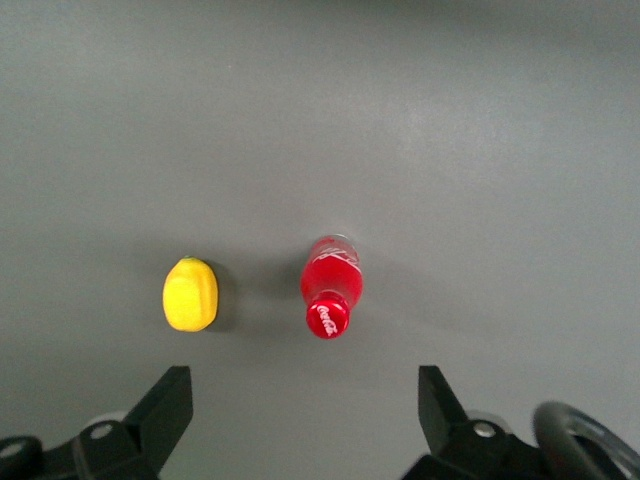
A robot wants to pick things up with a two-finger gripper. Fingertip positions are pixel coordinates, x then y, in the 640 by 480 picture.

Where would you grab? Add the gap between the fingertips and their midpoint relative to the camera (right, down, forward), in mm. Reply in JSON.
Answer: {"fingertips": [[158, 290], [234, 293]], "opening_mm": 83, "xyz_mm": [-138, 56, 414]}

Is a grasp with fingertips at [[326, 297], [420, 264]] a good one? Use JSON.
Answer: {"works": false, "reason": "finger_hits_object"}

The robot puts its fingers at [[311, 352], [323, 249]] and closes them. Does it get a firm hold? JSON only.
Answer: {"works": true}

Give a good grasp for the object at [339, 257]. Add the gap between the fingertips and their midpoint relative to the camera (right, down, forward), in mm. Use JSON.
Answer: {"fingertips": [[294, 292], [365, 296]], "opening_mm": 48, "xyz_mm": [3, 36, 260]}

